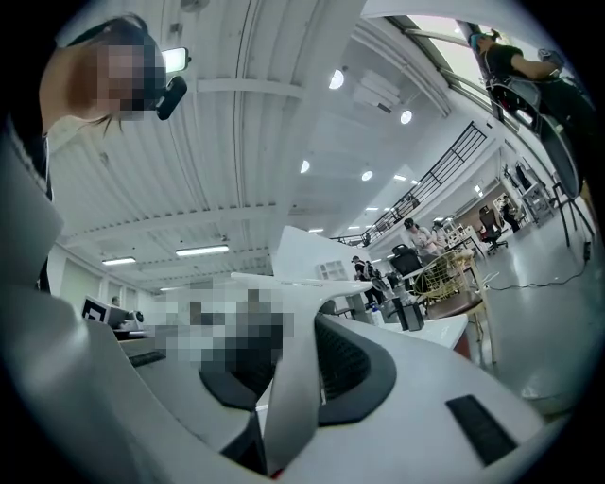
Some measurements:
Prompt: Please compare the spot at pixel (281,117) and the spot at pixel (249,155) and say which is nearer to the camera.
Response: The spot at pixel (281,117) is closer to the camera.

Prompt: What's the spatial distance between the spot at pixel (281,117) and the spot at pixel (209,182)? [feet] A rough figure will do.
Response: About 4 ft apart.

Prompt: Is the spot at pixel (219,163) nearer to the point the photo was taken from than the spot at pixel (415,137)? Reply YES or NO.
Response: YES

